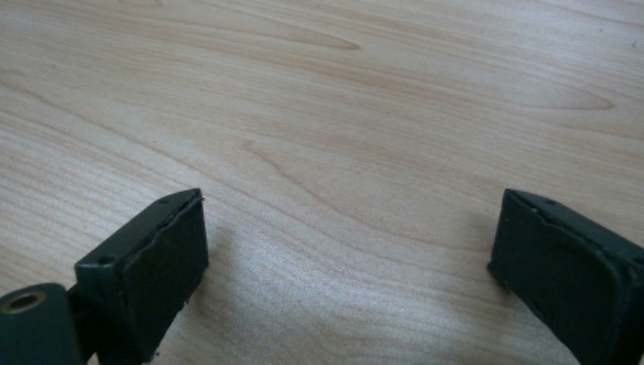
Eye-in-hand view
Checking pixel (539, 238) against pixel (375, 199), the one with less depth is pixel (539, 238).
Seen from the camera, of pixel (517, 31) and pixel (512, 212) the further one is pixel (517, 31).
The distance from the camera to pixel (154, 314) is 6.3 cm.
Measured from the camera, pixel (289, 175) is 11.0 cm away.
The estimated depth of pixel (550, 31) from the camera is 13.6 cm.
